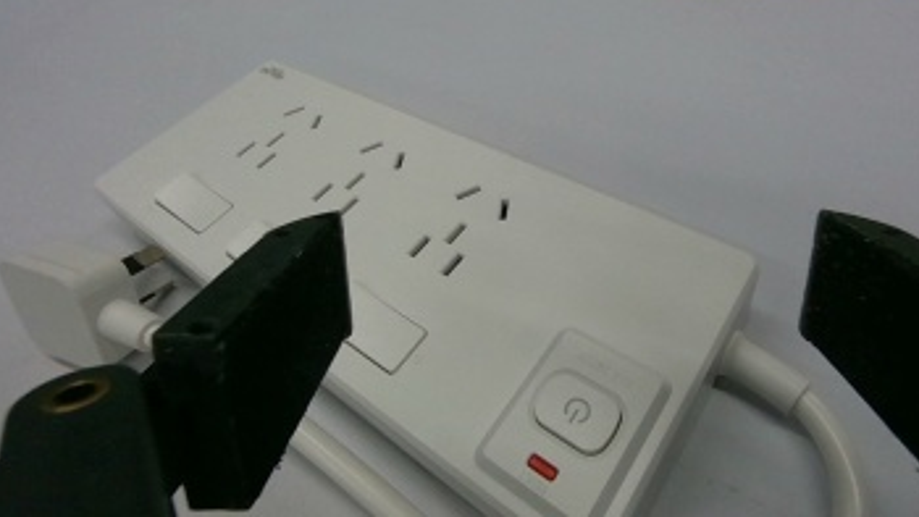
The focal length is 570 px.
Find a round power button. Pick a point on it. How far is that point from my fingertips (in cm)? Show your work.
Where the fingertips would meet: pixel (569, 235), depth ≈ 11.2 cm
Round power button: pixel (571, 408), depth ≈ 12.5 cm
Forward = object depth - fingertip depth = 12.5 - 11.2 = 1.3 cm
Right of the fingertips ≈ 0.1 cm
Down from the fingertips ≈ 3.9 cm
Straight-line distance = sqrt(forward^2 + right^2 + down^2) = sqrt(1.3^2 + 0.1^2 + 3.9^2) = 4.1 cm
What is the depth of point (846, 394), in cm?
14.4
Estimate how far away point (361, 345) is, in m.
0.14
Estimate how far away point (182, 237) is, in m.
0.18
